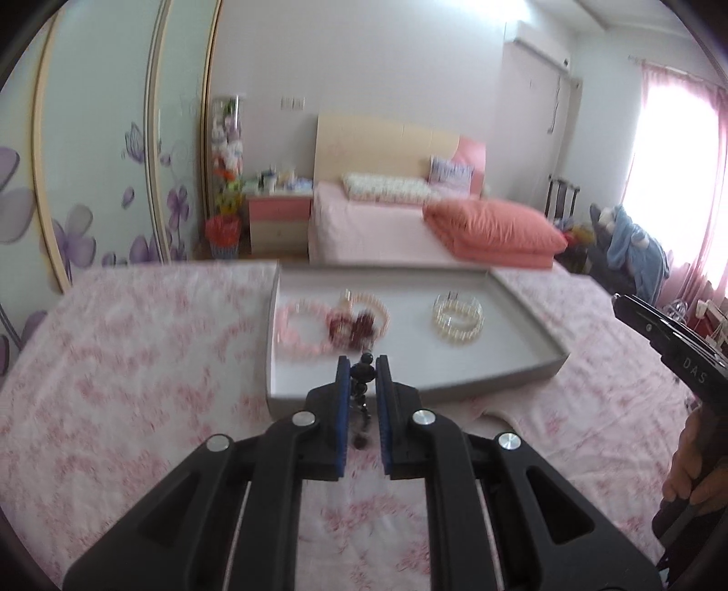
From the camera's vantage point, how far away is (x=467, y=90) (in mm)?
1831

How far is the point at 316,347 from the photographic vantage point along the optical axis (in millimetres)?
278

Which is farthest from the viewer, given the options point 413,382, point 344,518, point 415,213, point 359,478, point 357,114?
point 357,114

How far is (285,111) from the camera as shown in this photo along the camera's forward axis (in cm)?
172.3

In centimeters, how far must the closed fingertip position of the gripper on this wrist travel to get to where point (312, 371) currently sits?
14.2

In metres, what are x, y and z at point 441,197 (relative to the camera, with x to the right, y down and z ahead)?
(0.566, -0.723, 1.883)

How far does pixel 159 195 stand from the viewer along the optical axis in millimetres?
1113

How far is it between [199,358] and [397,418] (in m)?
0.248

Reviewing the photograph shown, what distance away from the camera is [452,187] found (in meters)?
2.104

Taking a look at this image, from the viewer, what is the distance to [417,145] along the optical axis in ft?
6.597

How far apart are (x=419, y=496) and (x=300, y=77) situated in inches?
92.37

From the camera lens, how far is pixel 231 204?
1.833 metres

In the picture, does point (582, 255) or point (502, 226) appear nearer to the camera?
point (502, 226)

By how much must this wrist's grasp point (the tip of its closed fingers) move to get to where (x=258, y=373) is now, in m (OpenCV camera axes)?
(-0.100, 0.039, 0.117)

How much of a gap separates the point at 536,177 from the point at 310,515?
10.959ft

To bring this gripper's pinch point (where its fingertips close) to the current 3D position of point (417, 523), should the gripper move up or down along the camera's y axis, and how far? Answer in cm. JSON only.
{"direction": "down", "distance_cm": 12.7}

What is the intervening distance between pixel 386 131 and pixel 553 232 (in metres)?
1.442

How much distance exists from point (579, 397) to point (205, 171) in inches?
94.58

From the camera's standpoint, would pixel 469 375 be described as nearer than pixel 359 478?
No

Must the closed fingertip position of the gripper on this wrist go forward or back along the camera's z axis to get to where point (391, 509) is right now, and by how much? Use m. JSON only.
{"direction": "forward", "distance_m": 0.027}

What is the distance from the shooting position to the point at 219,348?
26.4cm

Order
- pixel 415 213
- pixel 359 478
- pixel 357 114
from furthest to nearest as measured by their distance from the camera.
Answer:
pixel 357 114 → pixel 415 213 → pixel 359 478

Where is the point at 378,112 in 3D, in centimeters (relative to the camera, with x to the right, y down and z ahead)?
(12.5, -146.3, 186.5)

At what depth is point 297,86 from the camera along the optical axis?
162.4 centimetres

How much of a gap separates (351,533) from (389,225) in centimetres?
146.3

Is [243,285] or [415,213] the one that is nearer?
[243,285]

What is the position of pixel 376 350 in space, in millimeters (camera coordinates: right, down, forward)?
(14, 57, 294)
